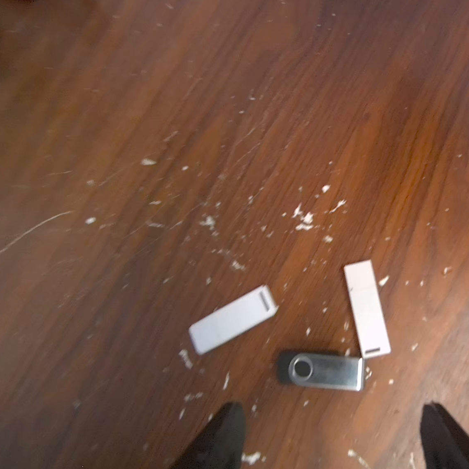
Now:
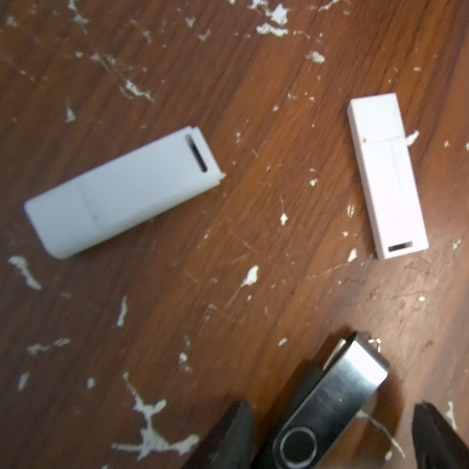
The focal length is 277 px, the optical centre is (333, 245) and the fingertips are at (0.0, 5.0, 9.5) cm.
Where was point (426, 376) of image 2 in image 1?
[394, 433]
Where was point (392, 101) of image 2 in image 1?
[368, 265]
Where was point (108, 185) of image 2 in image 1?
[223, 318]
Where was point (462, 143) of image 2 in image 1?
[418, 281]
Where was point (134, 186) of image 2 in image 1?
[234, 319]
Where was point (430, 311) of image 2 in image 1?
[397, 390]
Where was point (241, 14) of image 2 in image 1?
[288, 220]
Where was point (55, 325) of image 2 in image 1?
[196, 386]
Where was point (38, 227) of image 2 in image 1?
[193, 338]
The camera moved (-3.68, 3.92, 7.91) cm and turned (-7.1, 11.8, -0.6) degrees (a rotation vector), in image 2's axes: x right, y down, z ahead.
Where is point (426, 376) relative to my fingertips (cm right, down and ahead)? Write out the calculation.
In image 1: (394, 433)
Lens distortion: small
Corrected for the turn = (394, 433) rotated by (7.1, -11.8, 0.6) degrees = (332, 383)
Disparity in x = 332 − 426 = -94 px
Pixels from centre = 332 − 333 = -1 px
Depth = (focal length × move right − pixels from centre × move ahead) ÷ disparity = (277 × (-3.68) − (-1) × 7.91) ÷ (-94) = (-1019.36 − (-7.91)) ÷ (-94) = -1011.45 ÷ (-94) = 10.8 cm
Right of the camera ≈ 3.6 cm
Down from the camera ≈ 4.7 cm
Offset = (right, down, depth) − fingertips = (3.6, 4.7, 10.8) − (0.0, 5.0, 9.5) = (3.6, -0.3, 1.3) cm
Between the fingers? maybe
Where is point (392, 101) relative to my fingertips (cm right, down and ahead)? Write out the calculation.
In image 1: (368, 265)
Lens distortion: small, but non-square pixels can throw off triangulation
Estimated depth ≈ 10.4 cm
Right of the camera ≈ 2.2 cm
Down from the camera ≈ -5.1 cm
Offset = (right, down, depth) − fingertips = (2.2, -5.1, 10.4) − (0.0, 5.0, 9.5) = (2.2, -10.1, 0.9) cm
Between the fingers? no
